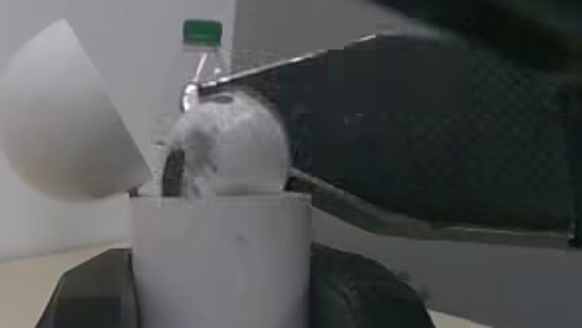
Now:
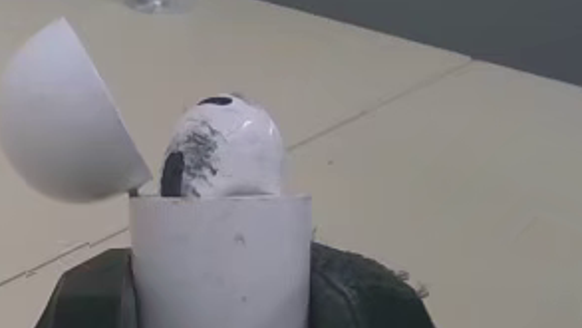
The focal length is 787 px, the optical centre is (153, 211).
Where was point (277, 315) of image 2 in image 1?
moved
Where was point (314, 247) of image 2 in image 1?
on the gripper
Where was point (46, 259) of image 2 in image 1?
out of view
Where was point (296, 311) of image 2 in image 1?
moved
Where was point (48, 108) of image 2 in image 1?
moved
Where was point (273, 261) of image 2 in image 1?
moved
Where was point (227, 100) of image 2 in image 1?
moved
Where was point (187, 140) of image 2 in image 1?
moved
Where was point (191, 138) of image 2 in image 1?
moved
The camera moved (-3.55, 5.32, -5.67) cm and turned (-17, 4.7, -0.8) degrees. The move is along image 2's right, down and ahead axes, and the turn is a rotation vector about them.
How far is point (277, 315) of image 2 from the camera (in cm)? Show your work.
In image 1: it moved, so can't triangulate
Depth ~ 8.0 cm
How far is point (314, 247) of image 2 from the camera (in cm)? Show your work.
In image 1: it moves with the camera, so can't triangulate
Depth ~ 8.9 cm
